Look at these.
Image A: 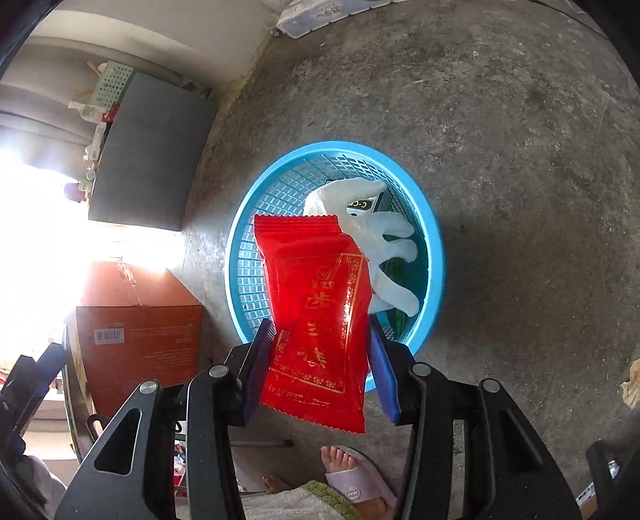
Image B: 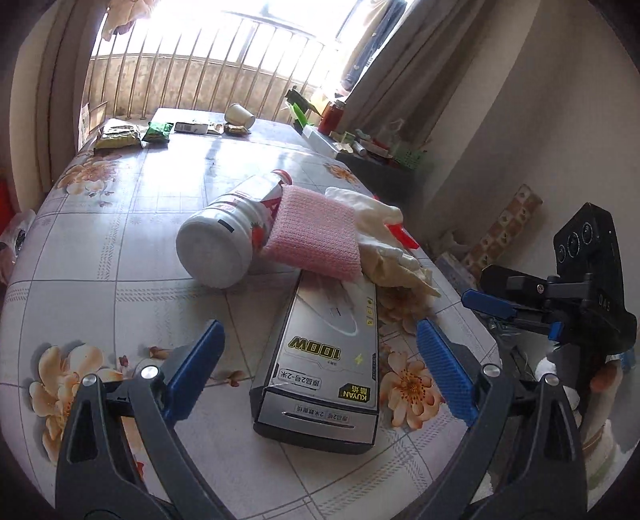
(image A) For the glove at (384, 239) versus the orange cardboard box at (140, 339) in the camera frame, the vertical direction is up.
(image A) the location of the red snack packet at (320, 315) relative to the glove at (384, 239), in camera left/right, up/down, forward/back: 6.2 cm to the left, 4.7 cm down and 11.7 cm back
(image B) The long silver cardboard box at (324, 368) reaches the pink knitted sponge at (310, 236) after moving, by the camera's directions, 1.2 cm to the left, 9.4 cm up and 5.6 cm forward.
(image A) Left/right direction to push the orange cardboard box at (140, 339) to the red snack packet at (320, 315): right.
